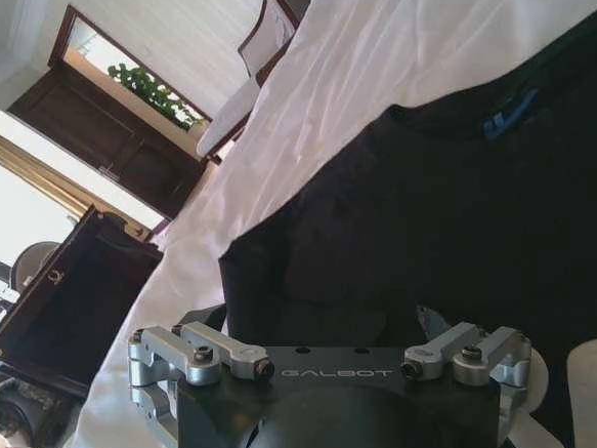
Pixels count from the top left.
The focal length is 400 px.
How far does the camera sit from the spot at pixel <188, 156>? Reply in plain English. Looks like 4.97 meters.
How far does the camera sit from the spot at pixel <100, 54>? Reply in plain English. Looks like 4.31 meters.
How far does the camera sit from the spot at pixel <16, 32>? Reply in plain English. Looks like 3.99 meters.
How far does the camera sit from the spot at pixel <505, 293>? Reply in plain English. Looks like 0.17 meters.
